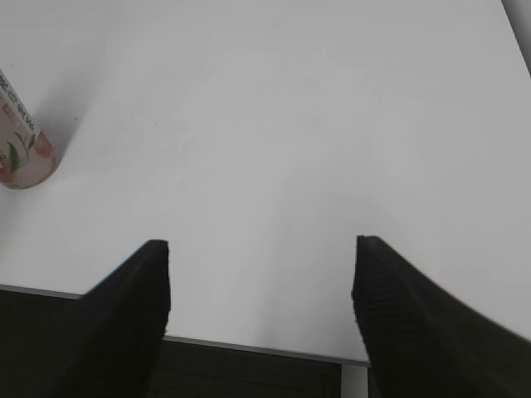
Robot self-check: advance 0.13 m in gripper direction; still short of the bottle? yes
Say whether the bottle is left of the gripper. yes
